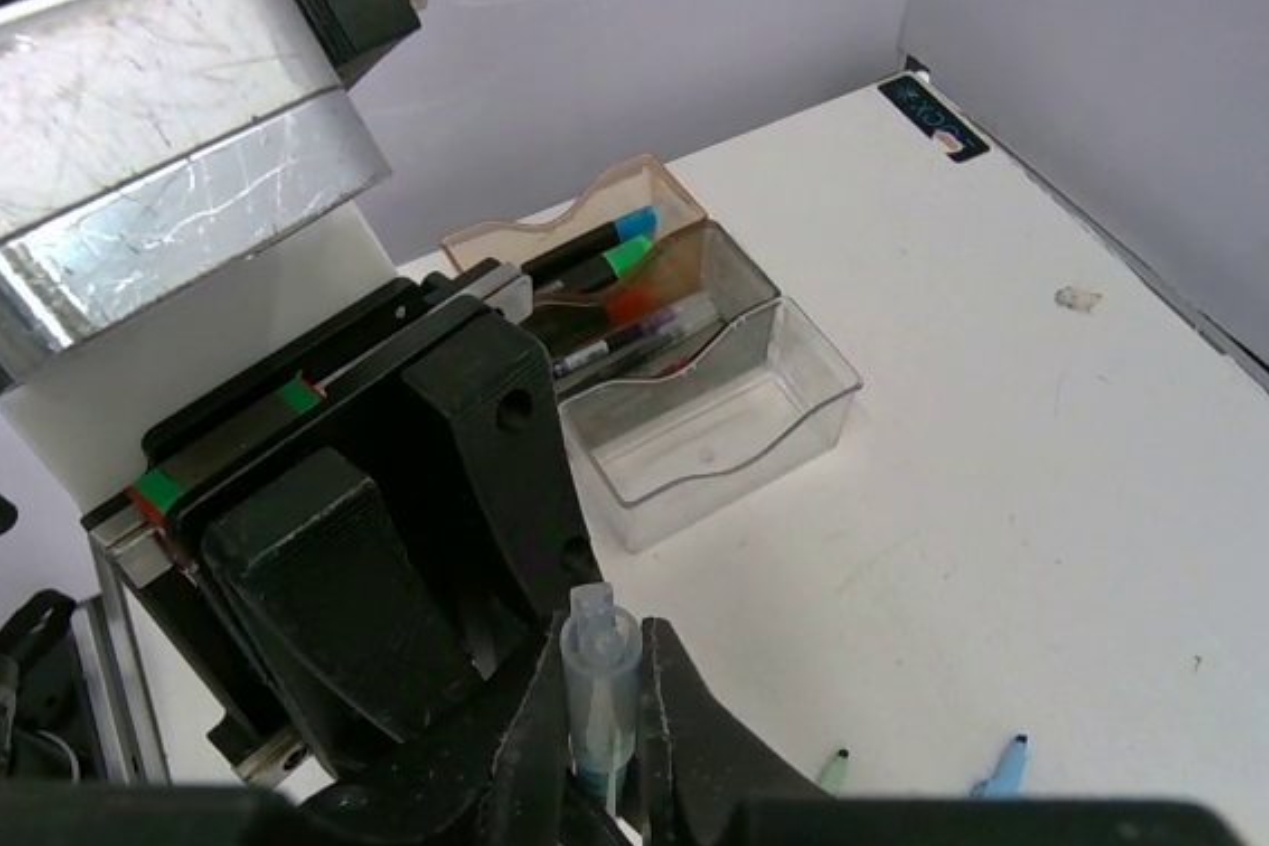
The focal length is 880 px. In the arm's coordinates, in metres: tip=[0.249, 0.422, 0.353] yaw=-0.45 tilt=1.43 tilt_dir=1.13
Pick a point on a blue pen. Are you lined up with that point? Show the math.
Blue pen: pixel (1012, 762)
Where the gripper would land if lowered vertically: (606, 638)
Gap right in the picture ≈ 0.185 m
Gap up in the picture ≈ 0.076 m (measured parallel to the ground, though from here the point appears below the landing spot)
Picture right, in the arm's axes = (cos(yaw), sin(yaw)) = (cos(-0.45), sin(-0.45)) = (0.900, -0.435)
Picture up, in the arm's axes = (-sin(yaw), cos(yaw)) = (0.435, 0.900)
Move = gap right · picture right + gap up · picture up = 0.185 · (0.900, -0.435) + 0.076 · (0.435, 0.900) = (0.200, -0.012) m
Goal = tip + move = (0.249, 0.422) + (0.200, -0.012) = (0.449, 0.410) m
Length of the move = √(0.200² + (-0.012)²) = 0.200 m
Lined up (within 0.02 m)? 0.200 ≥ 0.02, so no
